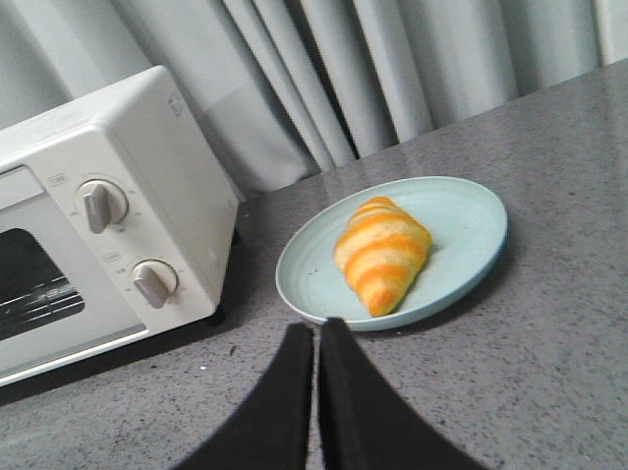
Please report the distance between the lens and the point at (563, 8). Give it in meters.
Around 0.584 meters.

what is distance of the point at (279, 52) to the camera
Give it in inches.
Estimated at 23.0 inches.

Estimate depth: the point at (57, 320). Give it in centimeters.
The camera is 42.6 centimeters from the point at (57, 320).

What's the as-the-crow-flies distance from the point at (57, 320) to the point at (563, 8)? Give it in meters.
0.632 meters

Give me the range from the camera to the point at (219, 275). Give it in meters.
About 0.448 meters from the camera.

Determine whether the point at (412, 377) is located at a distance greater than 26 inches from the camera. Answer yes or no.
no

